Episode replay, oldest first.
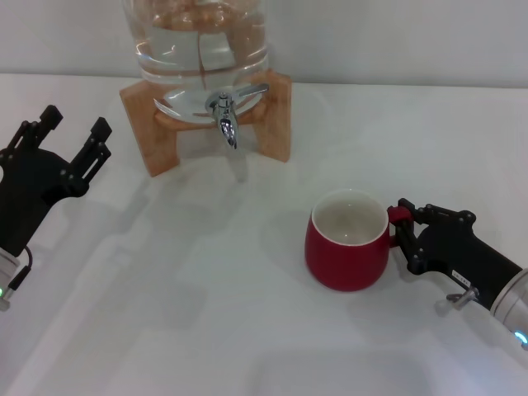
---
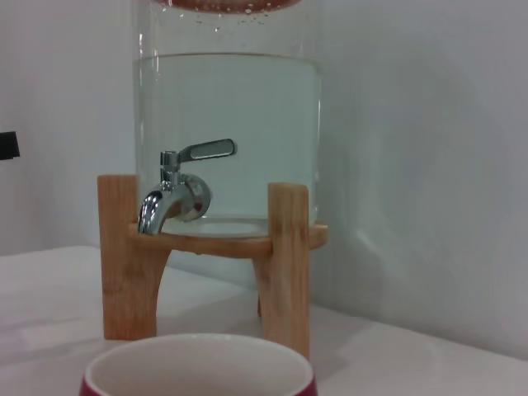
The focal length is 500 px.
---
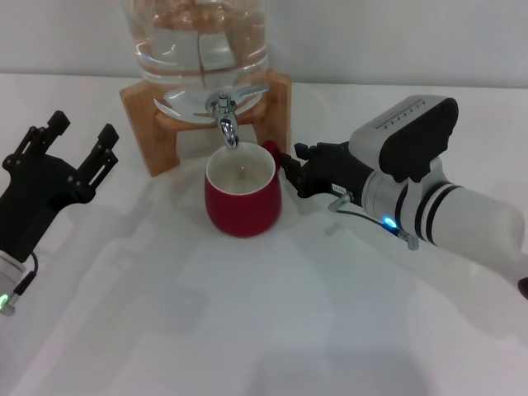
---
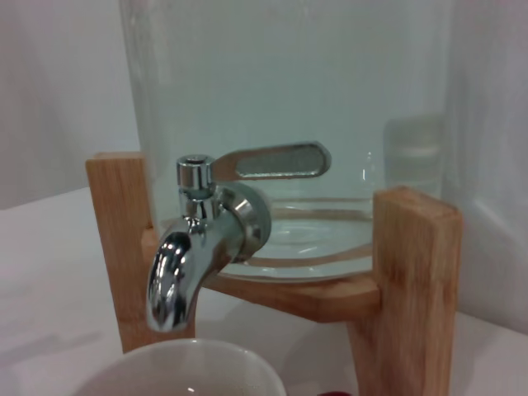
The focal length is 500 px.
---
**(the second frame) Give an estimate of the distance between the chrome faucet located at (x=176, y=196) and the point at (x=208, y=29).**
12.5 centimeters

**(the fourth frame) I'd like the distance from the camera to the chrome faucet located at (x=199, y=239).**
18.0 centimeters

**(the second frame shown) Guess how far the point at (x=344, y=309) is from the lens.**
53.2 centimeters

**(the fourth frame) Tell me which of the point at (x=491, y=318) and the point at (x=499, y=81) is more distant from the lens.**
the point at (x=491, y=318)

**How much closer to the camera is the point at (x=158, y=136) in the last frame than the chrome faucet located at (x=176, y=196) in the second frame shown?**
11.4 centimeters

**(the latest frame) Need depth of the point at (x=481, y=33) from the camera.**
31.8 centimeters

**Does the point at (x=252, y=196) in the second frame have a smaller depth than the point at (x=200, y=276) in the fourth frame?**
no

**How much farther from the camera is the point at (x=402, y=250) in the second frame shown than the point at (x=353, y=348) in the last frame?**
23.9 centimeters

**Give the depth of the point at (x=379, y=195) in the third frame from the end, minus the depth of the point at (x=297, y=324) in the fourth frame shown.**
12.0 centimeters

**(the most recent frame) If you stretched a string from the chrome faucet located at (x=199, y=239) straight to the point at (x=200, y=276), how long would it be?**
1.3 centimeters

